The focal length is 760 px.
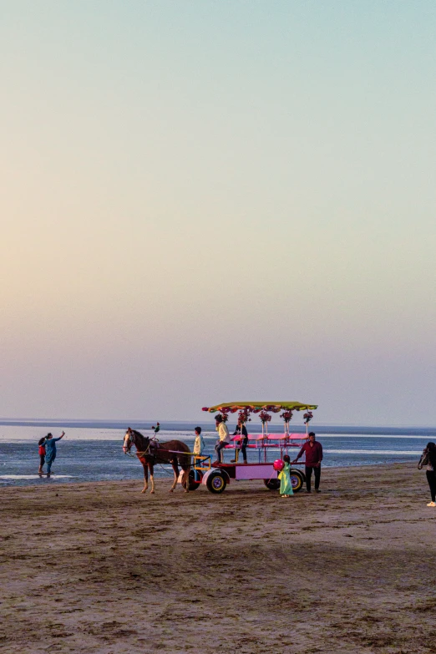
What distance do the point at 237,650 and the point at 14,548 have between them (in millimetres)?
7492

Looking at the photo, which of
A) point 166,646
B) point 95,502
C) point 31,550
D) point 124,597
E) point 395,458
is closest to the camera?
point 166,646

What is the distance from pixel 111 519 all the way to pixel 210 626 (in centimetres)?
1015

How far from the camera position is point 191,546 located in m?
14.8

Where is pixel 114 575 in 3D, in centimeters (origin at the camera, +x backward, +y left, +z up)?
(-1203, 165, -393)

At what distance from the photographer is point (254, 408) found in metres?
26.2

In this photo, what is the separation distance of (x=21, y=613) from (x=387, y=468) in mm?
33775

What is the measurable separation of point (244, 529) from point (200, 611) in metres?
7.57

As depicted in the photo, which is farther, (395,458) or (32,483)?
(395,458)

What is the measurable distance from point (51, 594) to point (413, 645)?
502cm

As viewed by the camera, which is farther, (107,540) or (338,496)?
(338,496)

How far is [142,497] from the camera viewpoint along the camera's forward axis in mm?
24250

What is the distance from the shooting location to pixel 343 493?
26.0 meters

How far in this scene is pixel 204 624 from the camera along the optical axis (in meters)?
9.10

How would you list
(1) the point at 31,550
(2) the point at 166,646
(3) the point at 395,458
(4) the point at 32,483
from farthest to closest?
(3) the point at 395,458, (4) the point at 32,483, (1) the point at 31,550, (2) the point at 166,646

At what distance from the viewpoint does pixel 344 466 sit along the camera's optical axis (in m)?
45.1

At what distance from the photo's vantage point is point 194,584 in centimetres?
1143

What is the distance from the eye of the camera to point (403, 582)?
11.7 m

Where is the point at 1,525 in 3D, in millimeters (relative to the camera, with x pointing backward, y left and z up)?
(-17391, 4968, -4557)

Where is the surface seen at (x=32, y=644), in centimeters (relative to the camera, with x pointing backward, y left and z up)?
(-816, 200, -341)

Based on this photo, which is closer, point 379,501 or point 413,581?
point 413,581

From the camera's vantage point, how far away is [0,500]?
22.9 meters

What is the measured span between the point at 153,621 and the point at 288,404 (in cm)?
1739
